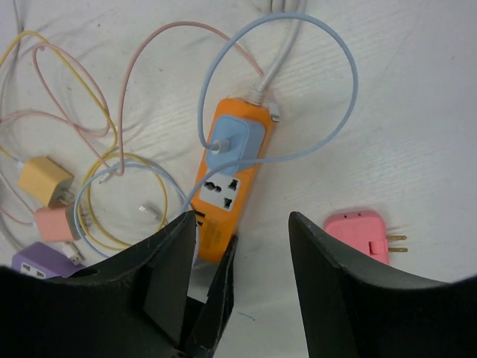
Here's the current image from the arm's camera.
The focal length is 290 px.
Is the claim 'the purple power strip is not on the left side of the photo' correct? no
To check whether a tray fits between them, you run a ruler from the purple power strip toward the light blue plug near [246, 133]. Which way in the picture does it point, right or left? right
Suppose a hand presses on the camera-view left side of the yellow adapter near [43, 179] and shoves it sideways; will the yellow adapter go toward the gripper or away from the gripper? toward the gripper
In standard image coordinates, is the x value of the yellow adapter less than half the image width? yes
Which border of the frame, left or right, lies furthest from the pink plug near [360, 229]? left
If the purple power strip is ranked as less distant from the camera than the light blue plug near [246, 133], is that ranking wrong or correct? wrong
